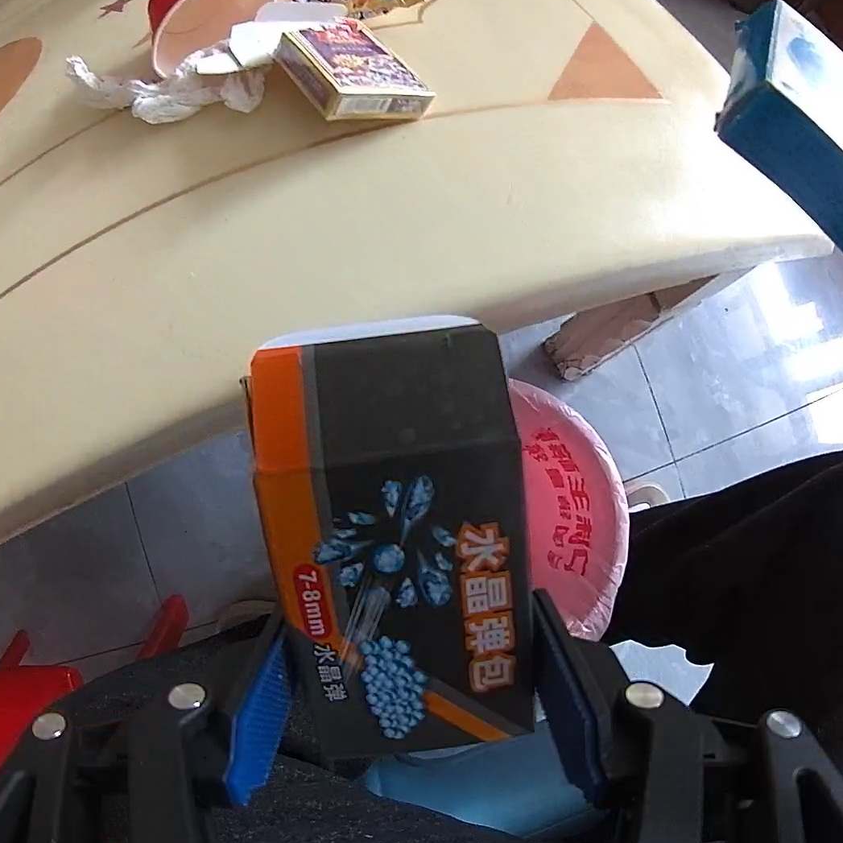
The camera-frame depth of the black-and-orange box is 89 mm.
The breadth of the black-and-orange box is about 49 mm.
